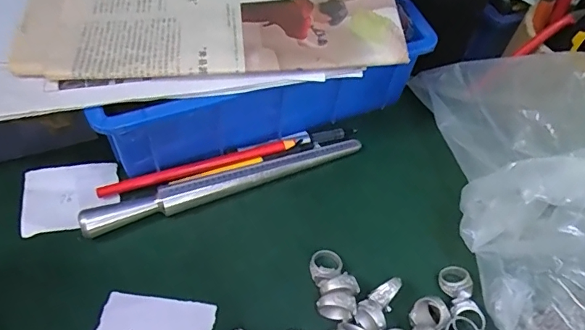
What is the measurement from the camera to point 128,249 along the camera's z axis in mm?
355

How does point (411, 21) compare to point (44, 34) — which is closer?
point (44, 34)

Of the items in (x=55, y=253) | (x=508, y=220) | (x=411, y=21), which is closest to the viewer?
(x=508, y=220)

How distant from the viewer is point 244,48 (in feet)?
1.104

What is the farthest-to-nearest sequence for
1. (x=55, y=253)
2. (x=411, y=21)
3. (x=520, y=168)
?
(x=411, y=21) → (x=55, y=253) → (x=520, y=168)

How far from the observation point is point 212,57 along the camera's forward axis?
33.4cm

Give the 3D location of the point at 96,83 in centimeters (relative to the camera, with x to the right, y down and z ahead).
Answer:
(-14.1, -5.8, 33.2)

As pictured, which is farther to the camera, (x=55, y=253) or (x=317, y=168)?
(x=317, y=168)

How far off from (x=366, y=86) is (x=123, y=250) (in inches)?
9.46

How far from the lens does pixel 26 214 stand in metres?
0.363

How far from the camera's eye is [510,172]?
28.6cm

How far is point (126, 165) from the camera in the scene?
15.03 inches

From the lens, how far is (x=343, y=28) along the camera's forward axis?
0.353 m

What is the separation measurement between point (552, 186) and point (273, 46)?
207 mm

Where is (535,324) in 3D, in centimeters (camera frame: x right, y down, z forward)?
(17.9, 11.7, 34.0)

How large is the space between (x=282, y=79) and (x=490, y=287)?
0.207 meters

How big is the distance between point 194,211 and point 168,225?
0.023 m

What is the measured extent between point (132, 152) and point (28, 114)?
83 mm

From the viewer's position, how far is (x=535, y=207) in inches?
11.10

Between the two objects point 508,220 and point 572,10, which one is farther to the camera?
point 572,10

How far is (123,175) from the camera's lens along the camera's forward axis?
386mm

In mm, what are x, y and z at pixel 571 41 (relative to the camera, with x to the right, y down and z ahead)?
(221, -98, 366)

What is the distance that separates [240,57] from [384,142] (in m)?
0.169
